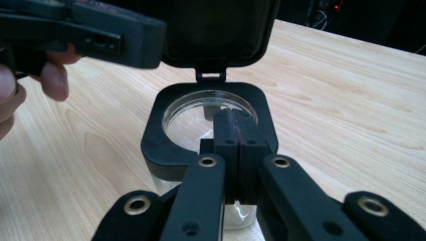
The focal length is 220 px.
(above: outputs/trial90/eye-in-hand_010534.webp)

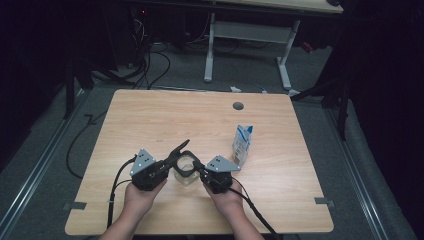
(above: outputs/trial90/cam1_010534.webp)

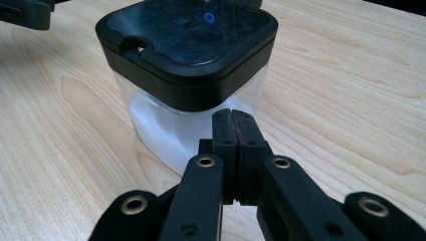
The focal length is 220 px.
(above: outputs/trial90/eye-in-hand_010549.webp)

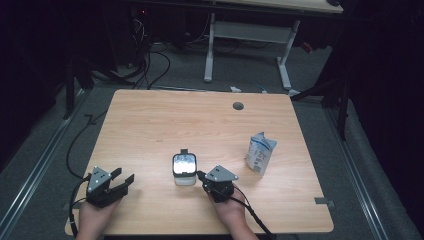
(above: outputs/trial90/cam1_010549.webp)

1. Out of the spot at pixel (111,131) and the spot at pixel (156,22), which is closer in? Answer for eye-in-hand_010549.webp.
spot at pixel (156,22)
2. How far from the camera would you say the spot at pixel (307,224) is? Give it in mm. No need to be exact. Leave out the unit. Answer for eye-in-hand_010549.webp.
48
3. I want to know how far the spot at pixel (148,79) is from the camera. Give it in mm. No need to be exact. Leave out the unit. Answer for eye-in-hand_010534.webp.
319
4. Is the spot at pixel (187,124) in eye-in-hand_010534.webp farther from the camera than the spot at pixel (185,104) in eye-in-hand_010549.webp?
yes
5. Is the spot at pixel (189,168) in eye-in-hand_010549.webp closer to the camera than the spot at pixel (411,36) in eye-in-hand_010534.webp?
yes
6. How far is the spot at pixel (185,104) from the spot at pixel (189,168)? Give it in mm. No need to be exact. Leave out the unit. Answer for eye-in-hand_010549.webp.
37
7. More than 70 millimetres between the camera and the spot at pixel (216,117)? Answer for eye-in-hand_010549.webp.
yes
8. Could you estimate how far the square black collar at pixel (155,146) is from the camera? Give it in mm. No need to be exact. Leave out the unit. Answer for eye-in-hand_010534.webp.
114
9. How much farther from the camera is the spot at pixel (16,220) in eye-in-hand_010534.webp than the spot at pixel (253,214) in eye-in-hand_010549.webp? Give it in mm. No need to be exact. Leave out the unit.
40
